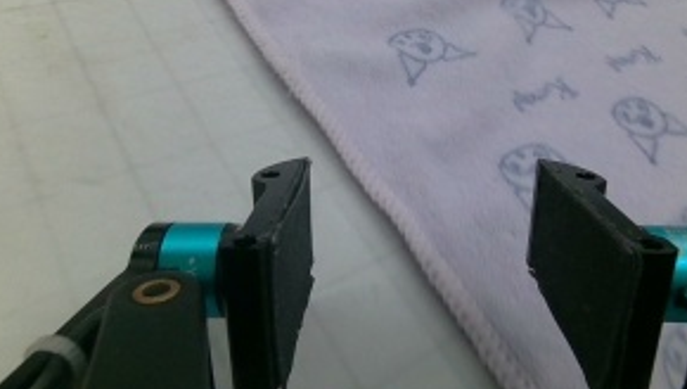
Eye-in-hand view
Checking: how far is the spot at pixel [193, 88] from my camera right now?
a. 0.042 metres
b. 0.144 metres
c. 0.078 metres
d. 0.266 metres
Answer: b. 0.144 metres
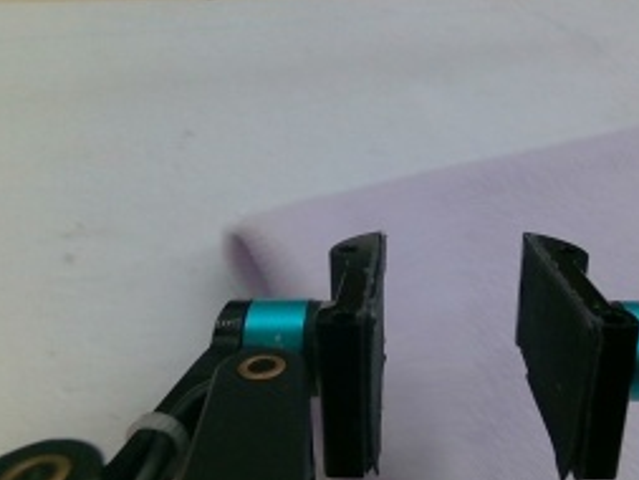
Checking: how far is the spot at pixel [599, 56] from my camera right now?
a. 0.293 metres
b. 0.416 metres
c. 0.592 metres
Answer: a. 0.293 metres
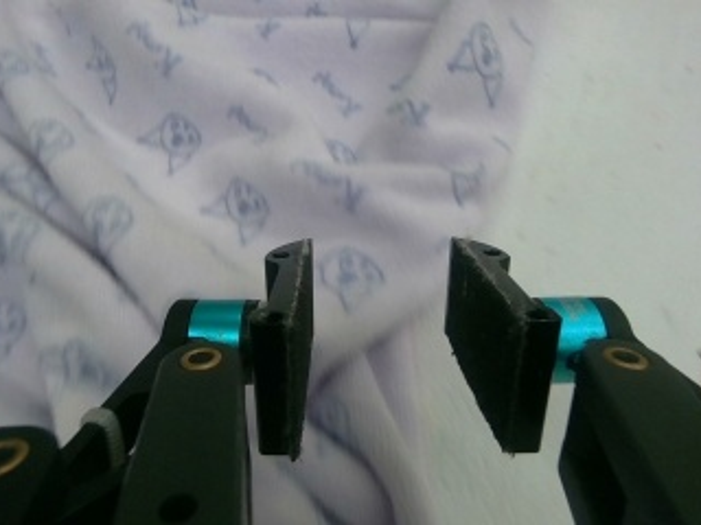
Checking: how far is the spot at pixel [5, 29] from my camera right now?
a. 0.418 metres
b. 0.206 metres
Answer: b. 0.206 metres
